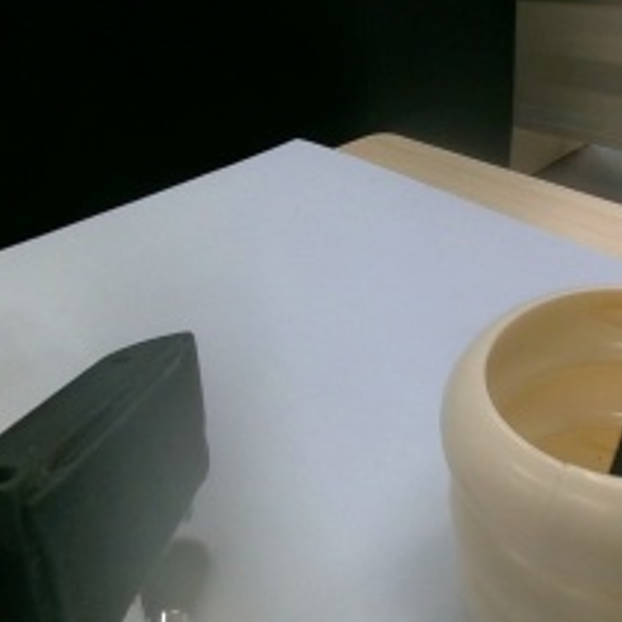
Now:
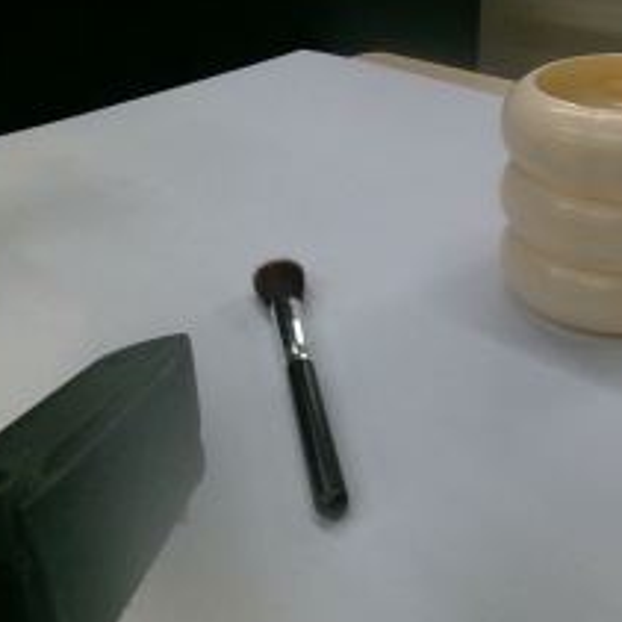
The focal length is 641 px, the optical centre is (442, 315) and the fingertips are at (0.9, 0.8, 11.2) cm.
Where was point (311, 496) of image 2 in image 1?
out of view
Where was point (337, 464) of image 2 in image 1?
out of view
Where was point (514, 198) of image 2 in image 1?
[463, 521]
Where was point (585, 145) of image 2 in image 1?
[547, 510]
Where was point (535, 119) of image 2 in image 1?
[480, 442]
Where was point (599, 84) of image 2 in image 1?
[595, 323]
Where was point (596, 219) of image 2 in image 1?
[573, 598]
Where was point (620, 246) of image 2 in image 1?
out of view
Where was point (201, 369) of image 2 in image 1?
out of view
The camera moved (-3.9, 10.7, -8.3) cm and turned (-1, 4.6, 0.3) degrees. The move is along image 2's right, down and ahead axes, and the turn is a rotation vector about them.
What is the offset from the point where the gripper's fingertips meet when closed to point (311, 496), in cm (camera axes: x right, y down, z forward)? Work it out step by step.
Same point in image 1: out of view, so can't triangulate
Depth by eye ≈ 21.9 cm
Right of the camera = (x - centre x) * depth / focal length = (311 - 442) * 21.9 / 641 = -4.5 cm
Down from the camera = (y - centre y) * depth / focal length = (496 - 315) * 21.9 / 641 = 6.2 cm
From the fingertips = (right, down, depth) - fingertips = (-4.5, 6.2, 21.9) - (0.9, 0.8, 11.2) = (-5.4, 5.4, 10.7) cm
Between the fingers? no
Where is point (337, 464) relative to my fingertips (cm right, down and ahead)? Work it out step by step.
Same point in image 1: out of view, so can't triangulate
Depth by eye ≈ 22.0 cm
Right of the camera = (x - centre x) * depth / focal length = (337 - 442) * 22.0 / 641 = -3.6 cm
Down from the camera = (y - centre y) * depth / focal length = (464 - 315) * 22.0 / 641 = 5.1 cm
From the fingertips = (right, down, depth) - fingertips = (-3.6, 5.1, 22.0) - (0.9, 0.8, 11.2) = (-4.5, 4.3, 10.8) cm
Between the fingers? no
